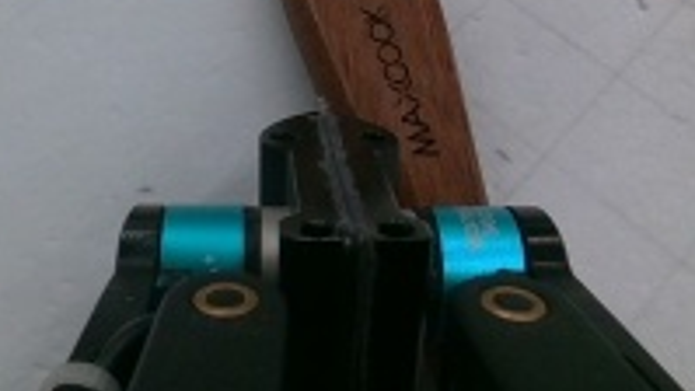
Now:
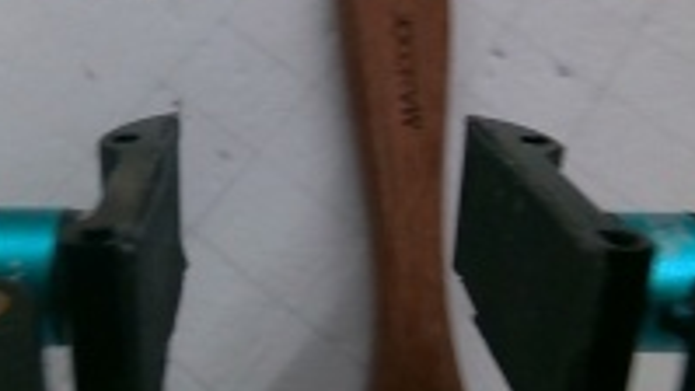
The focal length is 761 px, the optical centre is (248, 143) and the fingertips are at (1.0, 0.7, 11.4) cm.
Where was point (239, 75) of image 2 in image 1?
[519, 56]
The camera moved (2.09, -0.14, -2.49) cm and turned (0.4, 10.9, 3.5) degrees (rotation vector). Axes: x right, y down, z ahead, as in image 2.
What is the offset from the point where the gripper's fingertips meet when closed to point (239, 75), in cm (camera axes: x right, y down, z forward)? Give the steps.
Same point in image 1: (519, 56)
Lens distortion: small
Corrected for the turn = (519, 56) rotated by (-0.4, -10.9, -3.5) degrees = (359, 54)
Disparity in x = 359 - 239 = 120 px
Pixels from centre = 359 - 248 = 111 px
Depth = (focal length * move right - pixels from centre * move ahead) / disparity = (761 * 2.09 - 111 * (-2.49)) / 120 = (1590.49 - (-276.39)) / 120 = 1866.88 / 120 = 15.6 cm
Right of the camera = (x - centre x) * depth / focal length = (239 - 248) * 15.6 / 761 = -0.2 cm
Down from the camera = (y - centre y) * depth / focal length = (75 - 143) * 15.6 / 761 = -1.4 cm
From the fingertips = (right, down, depth) - fingertips = (-0.2, -1.4, 15.6) - (1.0, 0.7, 11.4) = (-1.2, -2.1, 4.2) cm
Would closing now pinch that exact spot? no
